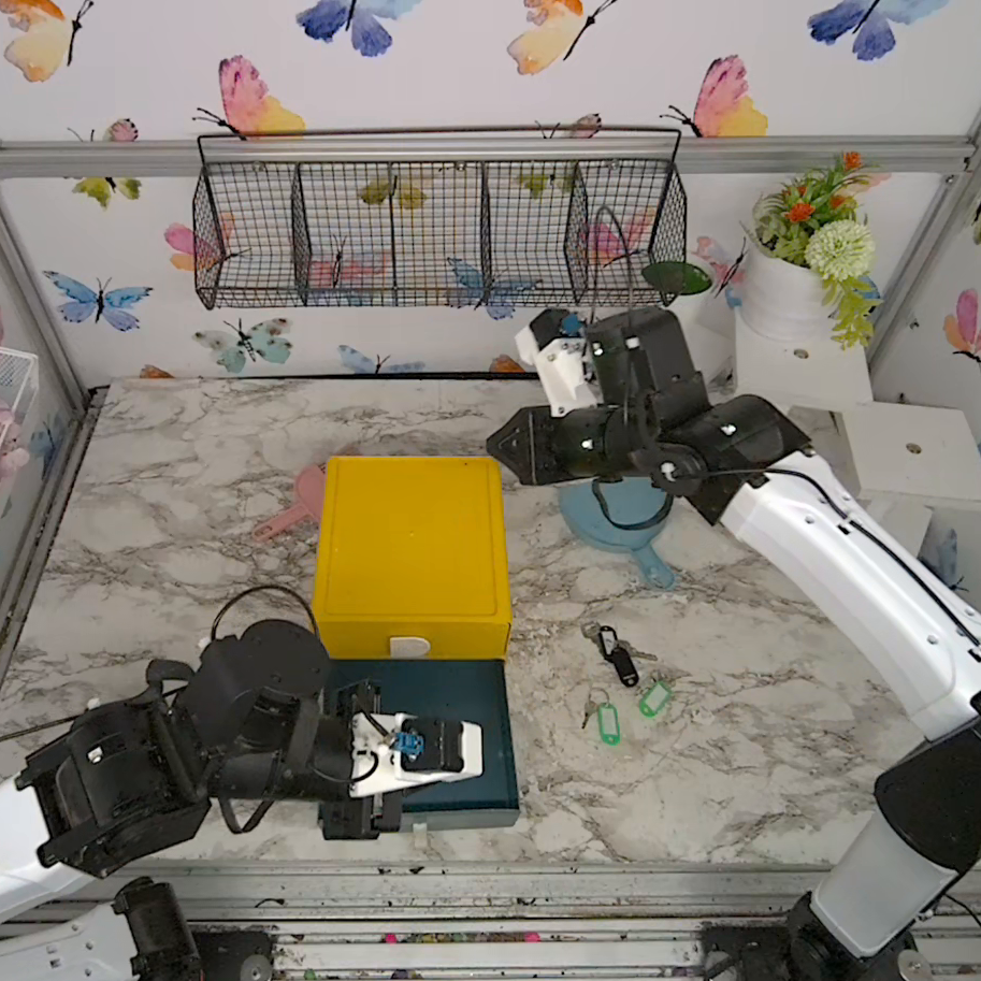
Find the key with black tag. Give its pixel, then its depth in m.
(623, 658), 0.959 m
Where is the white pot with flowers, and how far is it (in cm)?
(809, 273), 86.7 cm
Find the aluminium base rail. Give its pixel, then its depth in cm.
(360, 948), 78.3 cm
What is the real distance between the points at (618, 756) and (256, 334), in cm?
76.9
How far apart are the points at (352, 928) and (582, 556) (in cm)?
50.7
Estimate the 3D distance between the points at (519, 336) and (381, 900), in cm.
57.8
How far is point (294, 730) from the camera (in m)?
0.462
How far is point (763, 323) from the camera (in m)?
0.959
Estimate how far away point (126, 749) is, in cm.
46.6
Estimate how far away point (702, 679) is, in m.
0.946
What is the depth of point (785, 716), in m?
0.919
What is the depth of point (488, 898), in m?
0.823
